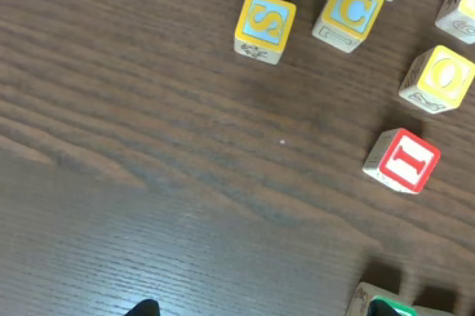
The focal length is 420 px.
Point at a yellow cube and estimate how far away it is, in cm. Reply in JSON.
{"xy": [269, 13], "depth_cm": 24.3}
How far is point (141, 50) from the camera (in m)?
0.27
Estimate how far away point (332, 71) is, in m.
0.28
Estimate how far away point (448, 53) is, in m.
0.25
